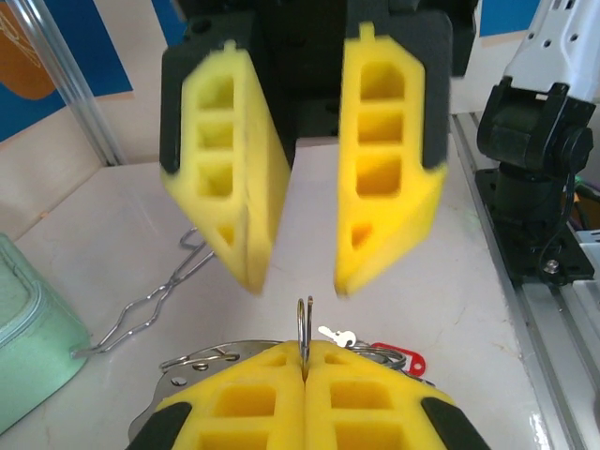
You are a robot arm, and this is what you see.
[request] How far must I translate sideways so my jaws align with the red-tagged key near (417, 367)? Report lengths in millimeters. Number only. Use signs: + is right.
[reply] 92
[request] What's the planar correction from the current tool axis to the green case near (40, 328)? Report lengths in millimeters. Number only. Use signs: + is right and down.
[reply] -232, 150
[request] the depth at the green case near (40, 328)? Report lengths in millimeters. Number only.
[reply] 321
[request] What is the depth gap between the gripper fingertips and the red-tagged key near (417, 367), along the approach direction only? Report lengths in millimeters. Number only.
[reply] 150
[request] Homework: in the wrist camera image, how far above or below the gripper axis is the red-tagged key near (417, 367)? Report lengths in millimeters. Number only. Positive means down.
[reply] 162
